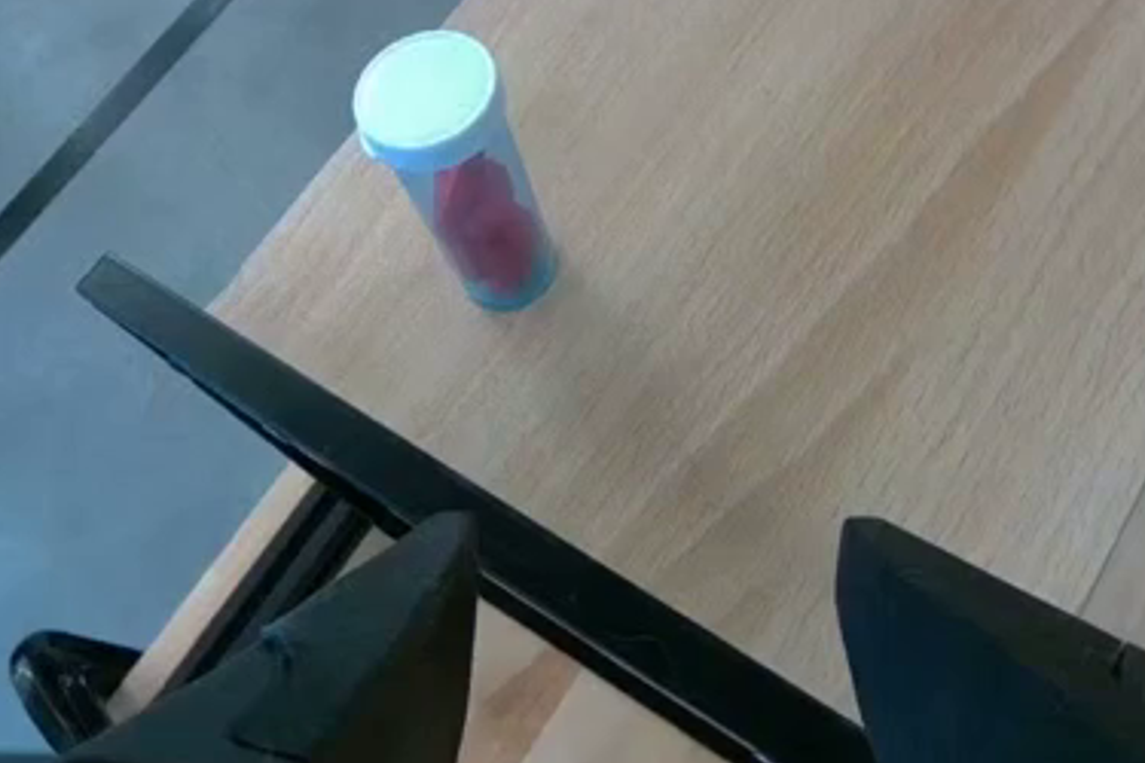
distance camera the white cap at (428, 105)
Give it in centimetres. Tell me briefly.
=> Estimated at 16.9 cm.
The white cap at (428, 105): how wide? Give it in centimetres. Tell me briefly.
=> Maybe 2.6 cm.
